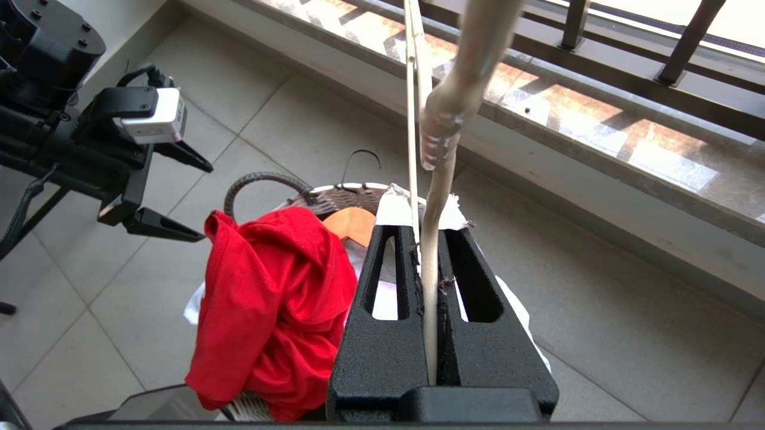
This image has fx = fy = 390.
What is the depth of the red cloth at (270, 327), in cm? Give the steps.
Actual size ≈ 20.8 cm
Opposite edges: (262, 397), (286, 209)
Apparent size = √((286 - 262)² + (397 - 209)²) = 190 px
Distance = focal length · actual size / apparent size = 390 · 20.8 / 190 = 42.7 cm
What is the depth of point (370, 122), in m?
0.995
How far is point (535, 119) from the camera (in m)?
0.572
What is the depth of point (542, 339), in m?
0.720
